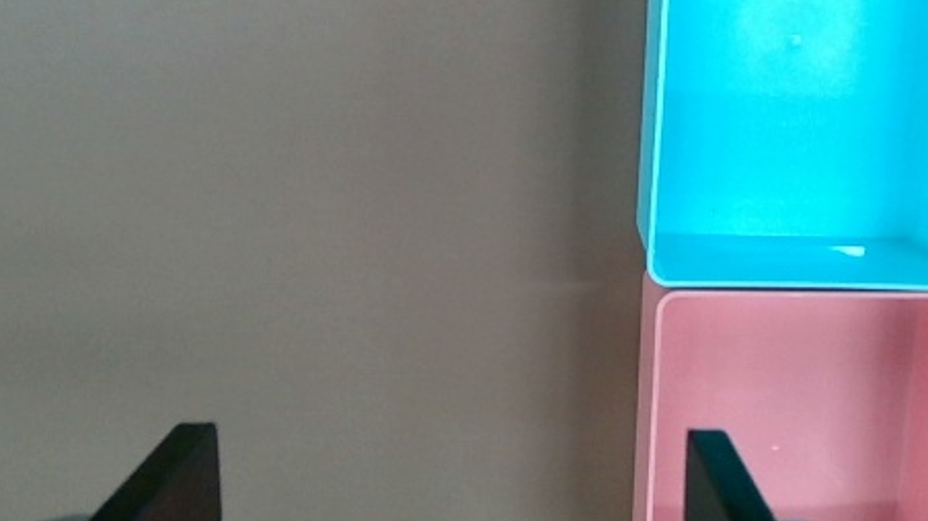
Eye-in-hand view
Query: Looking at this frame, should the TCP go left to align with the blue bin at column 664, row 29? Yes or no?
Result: No.
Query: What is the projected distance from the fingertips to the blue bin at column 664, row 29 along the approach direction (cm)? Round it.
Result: 35
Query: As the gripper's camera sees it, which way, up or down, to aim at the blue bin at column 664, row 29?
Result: up
